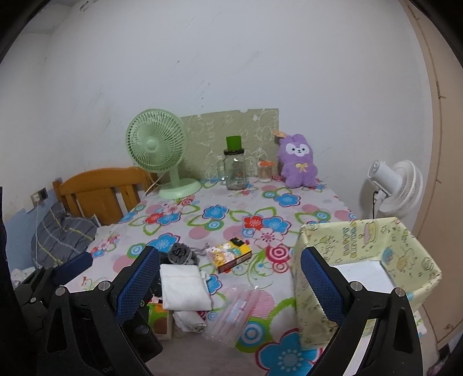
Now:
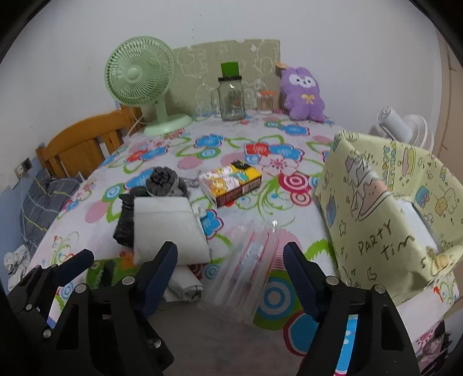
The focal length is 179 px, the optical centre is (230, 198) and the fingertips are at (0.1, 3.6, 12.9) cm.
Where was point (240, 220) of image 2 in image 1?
[234, 283]
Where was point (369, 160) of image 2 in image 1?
[330, 240]
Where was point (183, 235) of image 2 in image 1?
[194, 293]
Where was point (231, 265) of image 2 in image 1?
[224, 312]
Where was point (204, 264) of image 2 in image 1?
[207, 311]
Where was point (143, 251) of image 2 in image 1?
[169, 301]
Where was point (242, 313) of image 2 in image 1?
[228, 340]
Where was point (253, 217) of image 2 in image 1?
[243, 281]
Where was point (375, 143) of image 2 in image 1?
[334, 228]
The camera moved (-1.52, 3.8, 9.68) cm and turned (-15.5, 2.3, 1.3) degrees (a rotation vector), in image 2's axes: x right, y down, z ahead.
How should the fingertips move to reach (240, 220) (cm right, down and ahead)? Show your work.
Match in image 1: (234, 283)
Lens distortion: small
Without the rotation = (234, 283) rotated by (15.5, -2.3, -1.3) degrees = (228, 229)
Shift in x = 228 - 240 = -12 px
Pixels from centre = 228 - 230 = -2 px
Depth = (focal length × move right - pixels from centre × move ahead) / shift = (179 × (-1.52) - (-2) × 9.68) / (-12) = (-272.08 - (-19.36)) / (-12) = -252.72 / (-12) = 21.1 cm
Right of the camera = (x - centre x) × depth / focal length = (240 - 230) × 21.1 / 179 = 1.2 cm
Down from the camera = (y - centre y) × depth / focal length = (220 - 198) × 21.1 / 179 = 2.6 cm
Offset = (right, down, depth) - fingertips = (1.2, 2.6, 21.1) - (0.1, 3.6, 12.9) = (1.1, -1.0, 8.2) cm
If I closed now, would that point be between the fingertips? no
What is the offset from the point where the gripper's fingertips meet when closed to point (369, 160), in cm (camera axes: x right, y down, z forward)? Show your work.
Match in image 1: (330, 240)
Lens distortion: too large to triangulate
Depth ≈ 15.5 cm
Right of the camera ≈ 16.1 cm
Down from the camera ≈ -4.4 cm
Offset = (right, down, depth) - fingertips = (16.1, -4.4, 15.5) - (0.1, 3.6, 12.9) = (16.0, -8.0, 2.6) cm
If I closed now, would that point be between the fingertips? no
